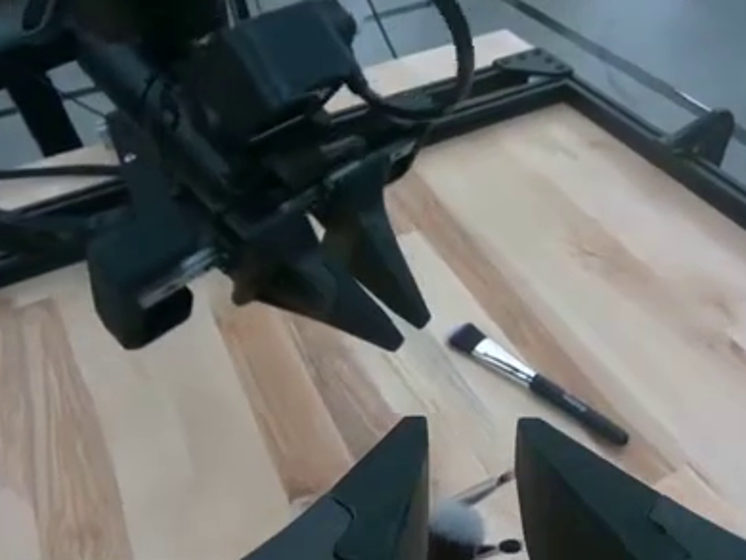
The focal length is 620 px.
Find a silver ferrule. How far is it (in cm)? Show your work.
Position in the image: (490, 354)
Endpoints: (478, 346), (532, 377)
Span in pixels = sqrt((532 - 478)**2 + (377 - 346)**2) = 62 px
True span ~ 4.1 cm
Distance from the camera = focal length * true span / span in pixels = 620 * 4.1 / 62 = 41.0 cm
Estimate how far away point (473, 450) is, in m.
0.361
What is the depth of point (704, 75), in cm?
239.3
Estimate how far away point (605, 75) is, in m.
2.431
